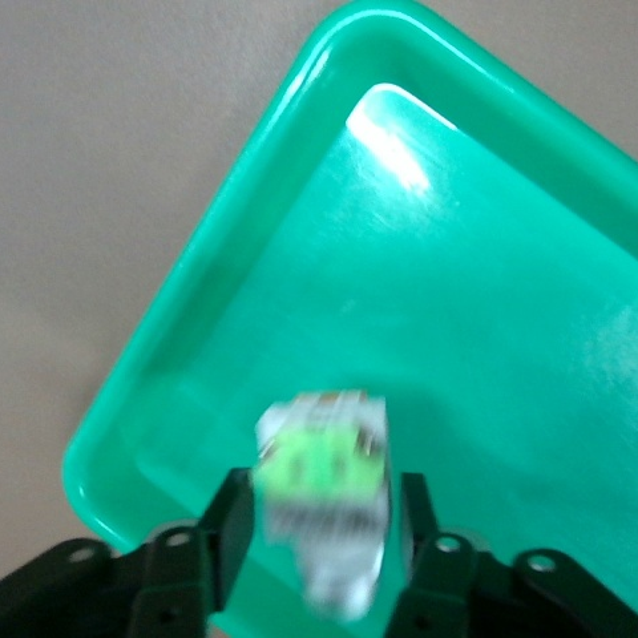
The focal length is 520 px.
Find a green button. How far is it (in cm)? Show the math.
Position in the image: (324, 495)
Edge pixels: (258, 510), (389, 505)
Span in the image = √((389 − 258)² + (510 − 505)²) = 131 px
True span ≈ 3.6 cm
Depth = focal length × true span / span in the image = 520 × 3.6 / 131 = 14.3 cm
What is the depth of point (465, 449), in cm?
21.9
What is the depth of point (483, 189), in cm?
19.6
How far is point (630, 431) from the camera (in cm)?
20.6
